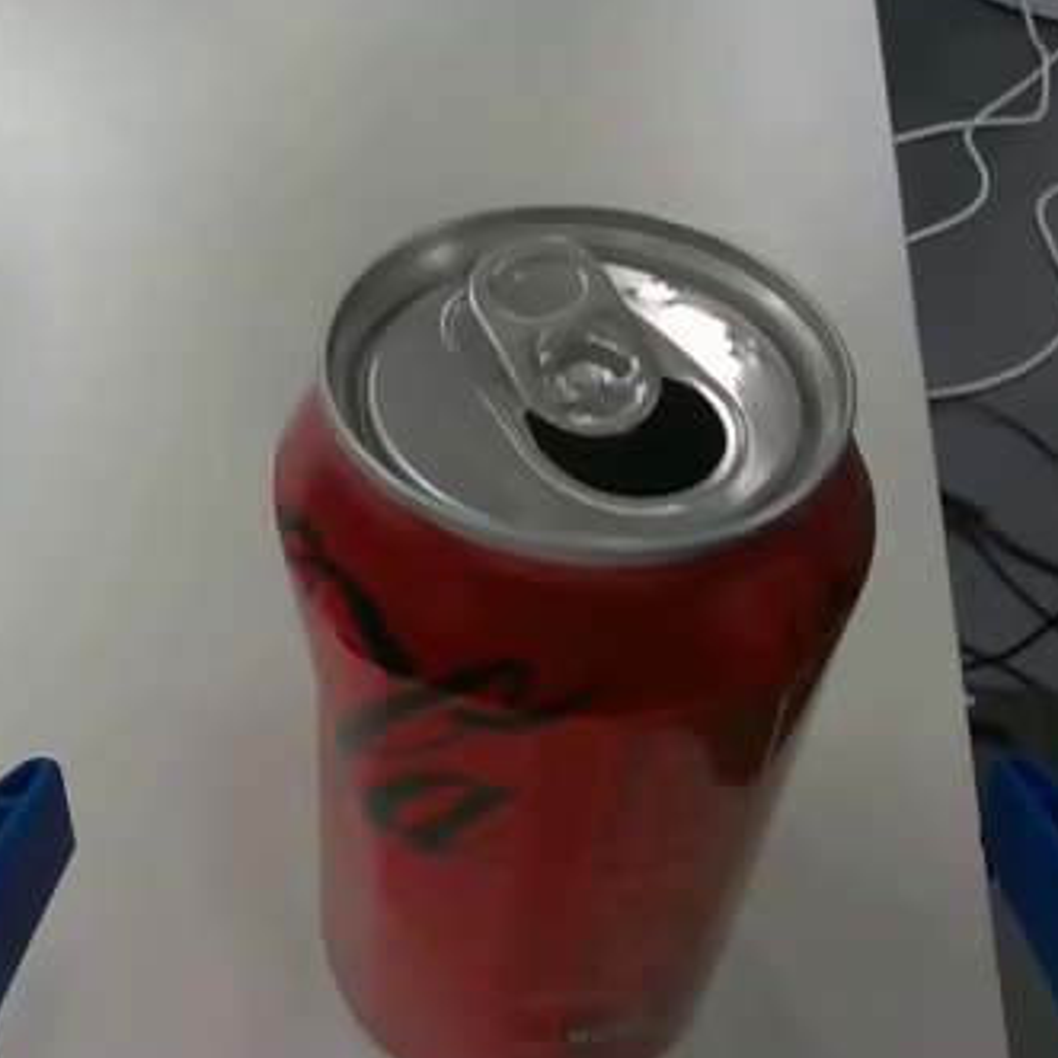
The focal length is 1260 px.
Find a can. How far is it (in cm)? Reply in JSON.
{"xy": [570, 573], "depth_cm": 11.4}
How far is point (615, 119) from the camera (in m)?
0.42
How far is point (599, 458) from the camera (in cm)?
12.4
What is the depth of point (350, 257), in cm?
35.5
